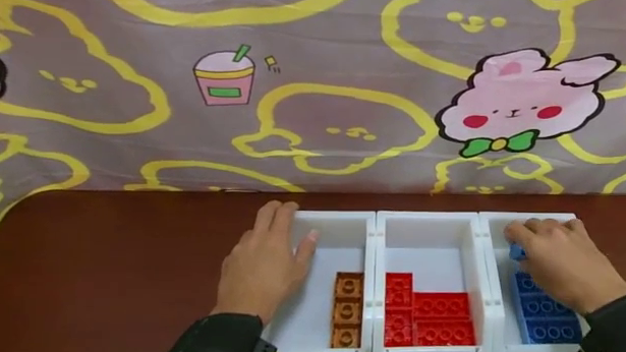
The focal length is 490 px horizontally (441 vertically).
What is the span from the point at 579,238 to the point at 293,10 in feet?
1.20

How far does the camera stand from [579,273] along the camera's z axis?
0.41 m

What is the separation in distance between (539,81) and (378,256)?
0.900ft

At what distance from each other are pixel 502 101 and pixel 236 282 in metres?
0.34

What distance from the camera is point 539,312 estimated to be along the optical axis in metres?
0.52

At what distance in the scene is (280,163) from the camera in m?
0.63

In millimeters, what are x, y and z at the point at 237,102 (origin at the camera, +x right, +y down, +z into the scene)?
(-76, -85, 527)

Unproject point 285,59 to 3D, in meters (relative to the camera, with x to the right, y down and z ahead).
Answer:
(-0.026, -0.125, 0.483)

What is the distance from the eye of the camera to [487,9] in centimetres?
41.2

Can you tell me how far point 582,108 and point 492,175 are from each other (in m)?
0.17

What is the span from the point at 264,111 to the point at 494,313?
336mm

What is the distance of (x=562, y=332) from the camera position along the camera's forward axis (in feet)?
1.65

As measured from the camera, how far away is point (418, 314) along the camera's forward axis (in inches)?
21.36

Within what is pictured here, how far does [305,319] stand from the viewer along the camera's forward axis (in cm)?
56.4

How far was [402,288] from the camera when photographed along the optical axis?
562mm

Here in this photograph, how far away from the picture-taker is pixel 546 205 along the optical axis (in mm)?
714

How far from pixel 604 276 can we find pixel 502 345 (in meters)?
0.13

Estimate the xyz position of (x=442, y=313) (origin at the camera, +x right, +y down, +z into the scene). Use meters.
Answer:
(0.145, 0.172, 0.544)
